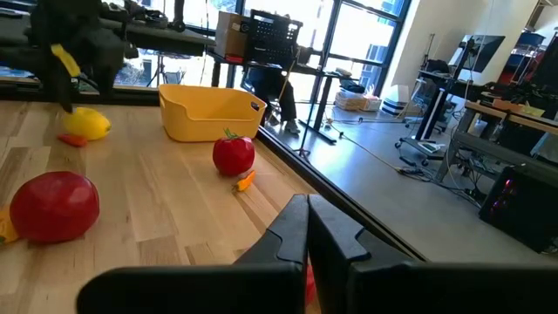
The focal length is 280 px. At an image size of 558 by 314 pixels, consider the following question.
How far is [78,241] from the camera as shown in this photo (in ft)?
0.911

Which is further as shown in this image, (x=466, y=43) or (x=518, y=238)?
(x=466, y=43)

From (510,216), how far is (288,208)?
2.884 meters

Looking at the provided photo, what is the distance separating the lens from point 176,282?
3.4cm

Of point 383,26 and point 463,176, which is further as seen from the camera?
point 383,26

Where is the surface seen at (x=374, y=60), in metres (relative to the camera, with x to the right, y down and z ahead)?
(1.598, -1.729, 5.003)

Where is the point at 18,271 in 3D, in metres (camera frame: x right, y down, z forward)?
(-0.225, 0.096, 0.237)

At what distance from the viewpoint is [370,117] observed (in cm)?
504.7

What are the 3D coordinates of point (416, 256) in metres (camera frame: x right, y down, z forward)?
(0.160, 0.120, 0.341)

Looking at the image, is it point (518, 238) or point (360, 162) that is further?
point (360, 162)

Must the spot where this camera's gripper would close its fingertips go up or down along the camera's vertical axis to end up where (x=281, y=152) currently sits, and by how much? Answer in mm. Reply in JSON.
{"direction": "up", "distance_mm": 30}

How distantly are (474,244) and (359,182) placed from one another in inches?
38.61

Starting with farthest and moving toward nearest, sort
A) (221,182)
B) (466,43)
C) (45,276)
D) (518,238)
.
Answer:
(466,43) > (518,238) > (221,182) > (45,276)

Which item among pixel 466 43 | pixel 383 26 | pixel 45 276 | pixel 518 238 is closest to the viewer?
pixel 45 276

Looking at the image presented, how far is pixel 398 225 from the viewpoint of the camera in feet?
6.822

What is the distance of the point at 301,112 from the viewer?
394.0cm

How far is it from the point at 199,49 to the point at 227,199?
827 millimetres

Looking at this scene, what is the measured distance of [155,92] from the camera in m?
0.737

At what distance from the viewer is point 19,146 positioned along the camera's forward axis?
1.333ft

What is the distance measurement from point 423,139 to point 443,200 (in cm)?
131.0

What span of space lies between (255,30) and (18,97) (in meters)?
1.998

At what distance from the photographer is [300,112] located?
3.899m

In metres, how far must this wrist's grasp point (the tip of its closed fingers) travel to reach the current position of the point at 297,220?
0.030

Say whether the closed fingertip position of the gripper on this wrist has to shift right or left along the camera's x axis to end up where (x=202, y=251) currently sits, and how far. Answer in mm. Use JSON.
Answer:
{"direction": "left", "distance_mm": 98}

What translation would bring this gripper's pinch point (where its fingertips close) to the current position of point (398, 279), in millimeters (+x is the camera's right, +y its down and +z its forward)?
(6, -1, -68)

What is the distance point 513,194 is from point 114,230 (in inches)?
110.66

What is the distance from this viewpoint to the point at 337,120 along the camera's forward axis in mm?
4387
